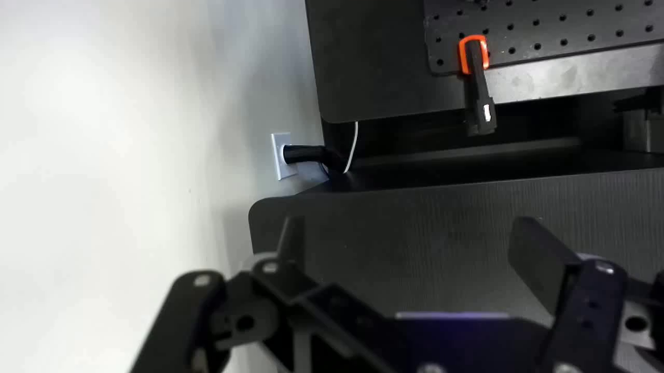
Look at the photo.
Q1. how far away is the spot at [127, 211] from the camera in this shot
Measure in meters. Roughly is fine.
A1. 0.52 meters

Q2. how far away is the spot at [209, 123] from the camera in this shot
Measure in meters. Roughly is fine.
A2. 0.72 meters

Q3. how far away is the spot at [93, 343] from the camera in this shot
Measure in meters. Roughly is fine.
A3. 0.45 meters

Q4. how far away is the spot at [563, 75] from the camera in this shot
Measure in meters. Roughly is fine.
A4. 0.42 meters

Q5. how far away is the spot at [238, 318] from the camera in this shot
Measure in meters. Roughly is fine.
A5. 0.11 meters

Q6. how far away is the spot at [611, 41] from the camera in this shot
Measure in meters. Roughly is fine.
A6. 0.41 meters

